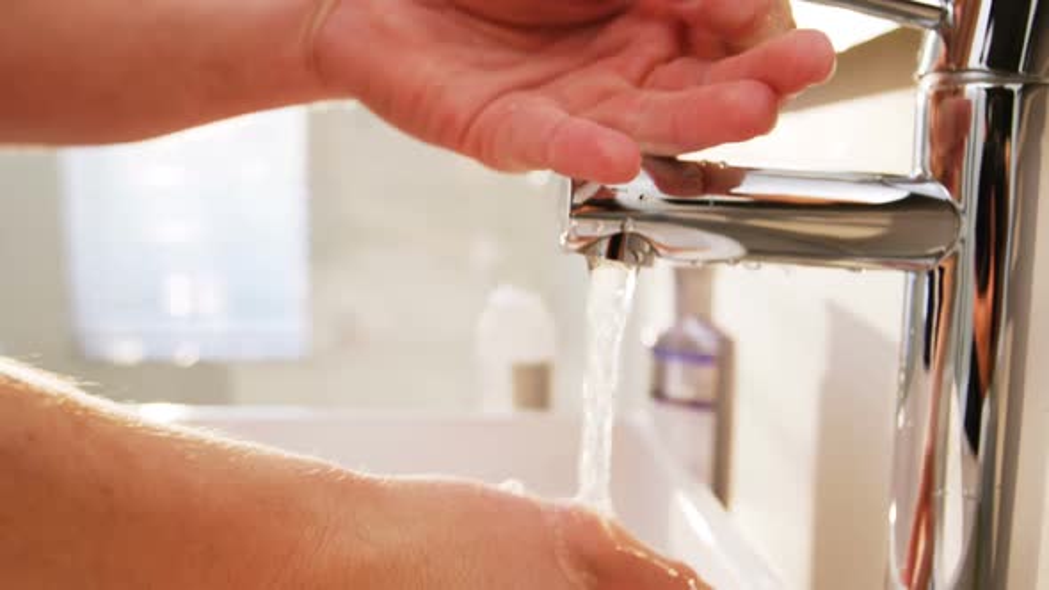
What size is the faucet spout at x=765, y=215 along its longest edge, in millimeters?
126 millimeters.

What would you say the width of the faucet spout at x=765, y=215 is, in millimeters?
29 millimeters.

